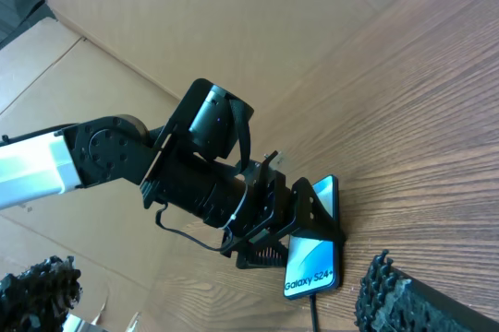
Please say if the phone is on the left or right of the tool. -> right
What's the distance from my viewpoint to the phone in m? Roughly is fine. Digits only. -> 0.32
